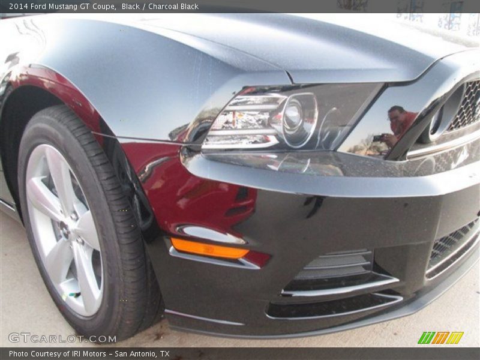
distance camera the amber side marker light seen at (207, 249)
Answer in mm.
1500 mm
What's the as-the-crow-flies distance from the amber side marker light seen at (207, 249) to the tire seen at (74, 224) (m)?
0.507 m
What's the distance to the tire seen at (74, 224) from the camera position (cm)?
180.6 cm
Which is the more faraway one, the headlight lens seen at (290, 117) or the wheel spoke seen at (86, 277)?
the wheel spoke
